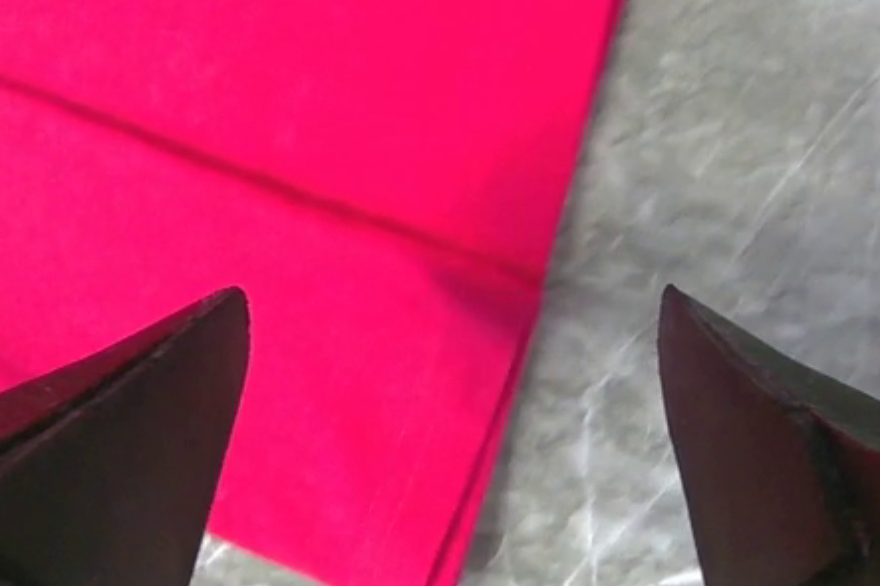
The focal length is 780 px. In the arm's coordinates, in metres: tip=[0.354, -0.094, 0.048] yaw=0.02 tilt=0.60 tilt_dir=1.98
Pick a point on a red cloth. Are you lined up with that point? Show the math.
Red cloth: pixel (167, 46)
Going straight down, the gripper lands at: (491, 250)
Gap right in the picture ≈ -0.080 m
Gap up in the picture ≈ 0.044 m
Picture right, in the arm's axes = (cos(yaw), sin(yaw)) = (cos(0.02), sin(0.02)) = (1.000, 0.020)
Picture up, in the arm's axes = (-sin(yaw), cos(yaw)) = (-0.020, 1.000)
Move = gap right · picture right + gap up · picture up = -0.080 · (1.000, 0.020) + 0.044 · (-0.020, 1.000) = (-0.081, 0.042) m
Goal = tip + move = (0.354, -0.094) + (-0.081, 0.042) = (0.273, -0.052) m
Length of the move = √((-0.081)² + 0.042²) = 0.091 m
Lined up (within 0.02 m)? 0.091 ≥ 0.02, so no
